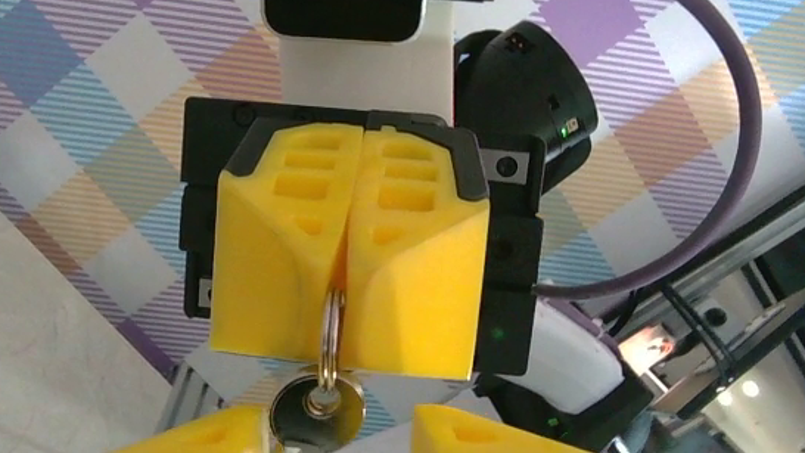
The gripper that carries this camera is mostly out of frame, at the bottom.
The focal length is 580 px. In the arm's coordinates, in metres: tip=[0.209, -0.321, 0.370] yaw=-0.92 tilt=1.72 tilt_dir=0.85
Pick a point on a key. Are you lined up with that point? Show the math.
Key: pixel (314, 409)
Going straight down, the gripper lands at: (340, 435)
Offset right in the picture ~ -0.006 m
Offset up in the picture ~ 0.000 m
Picture right, in the arm's axes = (cos(yaw), sin(yaw)) = (cos(-0.92), sin(-0.92)) = (0.606, -0.796)
Picture up, in the arm's axes = (-sin(yaw), cos(yaw)) = (0.796, 0.606)
Move = offset right * picture right + offset up * picture up = -0.006 * (0.606, -0.796) + 0.000 * (0.796, 0.606) = (-0.004, 0.005) m
Goal = tip + move = (0.209, -0.321) + (-0.004, 0.005) = (0.205, -0.316) m
Distance to move = sqrt((-0.004)**2 + 0.005**2) = 0.006 m
Lined up (within 0.02 m)? 0.006 < 0.02, so yes
